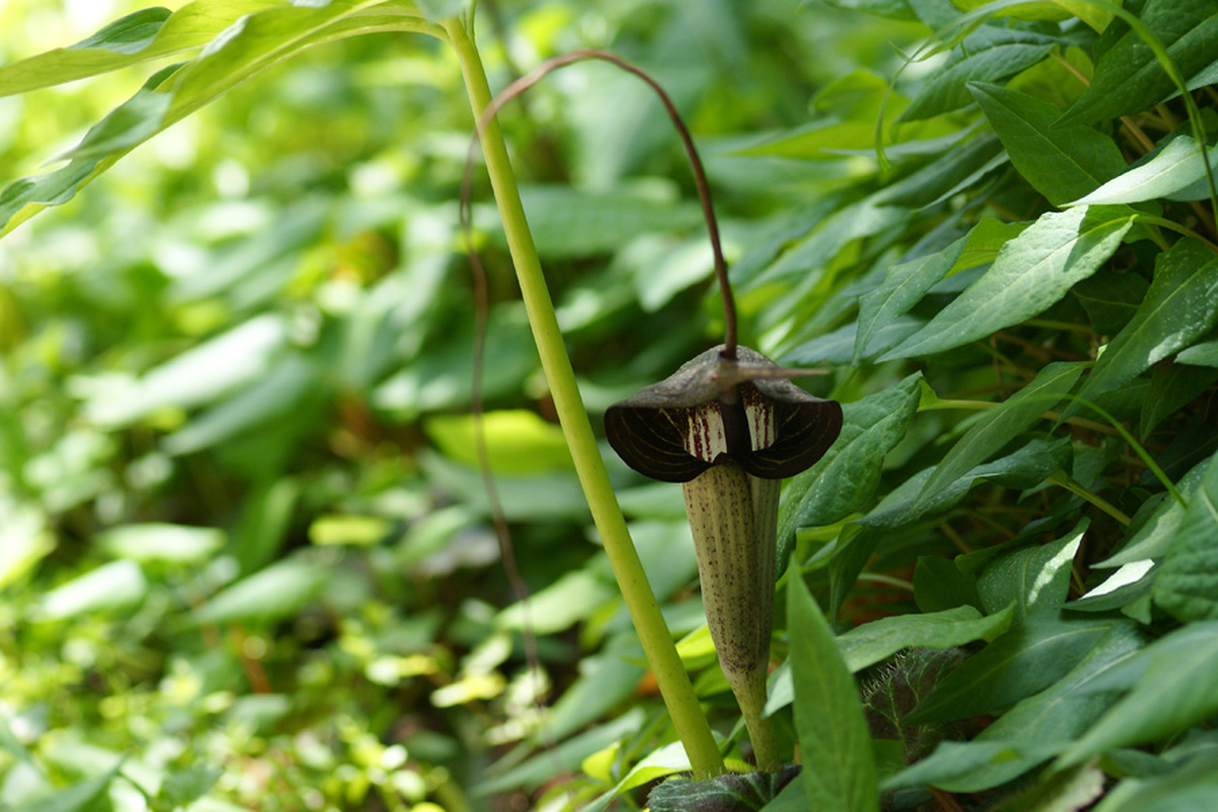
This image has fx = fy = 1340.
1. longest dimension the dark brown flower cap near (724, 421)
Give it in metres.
0.054 metres
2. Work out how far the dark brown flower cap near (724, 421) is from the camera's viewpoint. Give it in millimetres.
307 millimetres
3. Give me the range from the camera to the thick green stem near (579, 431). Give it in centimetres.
32.7 centimetres
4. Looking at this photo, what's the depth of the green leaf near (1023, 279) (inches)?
12.1 inches
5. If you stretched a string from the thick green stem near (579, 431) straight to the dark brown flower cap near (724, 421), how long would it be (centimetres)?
3.9 centimetres
